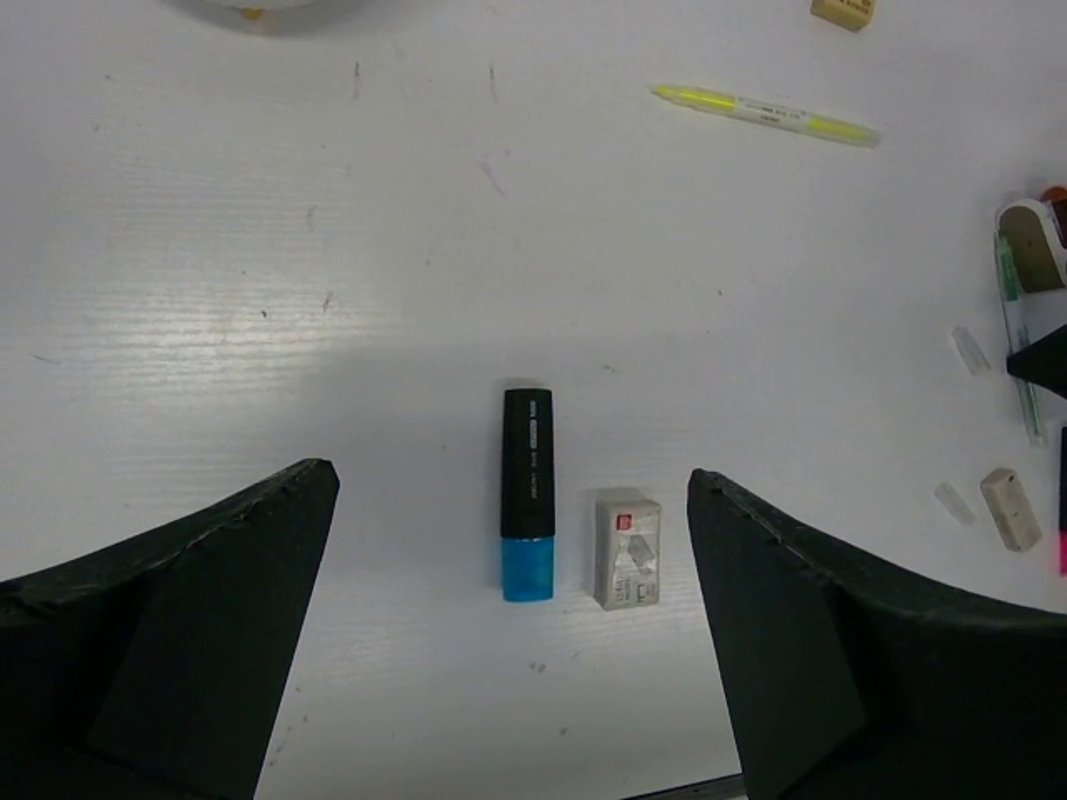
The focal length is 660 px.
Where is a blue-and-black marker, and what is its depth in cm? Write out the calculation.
Location: (527, 492)
Edges: (527, 389), (527, 602)
Size in the image = 602 - 389 = 213 px
Actual size: about 10.5 cm
Depth = focal length * actual size / size in the image = 660 * 10.5 / 213 = 32.5 cm
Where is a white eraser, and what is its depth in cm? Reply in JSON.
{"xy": [627, 549], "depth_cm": 33.5}
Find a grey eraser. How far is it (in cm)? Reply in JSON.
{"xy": [1011, 507], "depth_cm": 41.8}
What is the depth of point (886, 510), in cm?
40.0
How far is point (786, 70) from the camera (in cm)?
36.3
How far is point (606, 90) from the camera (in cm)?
33.3
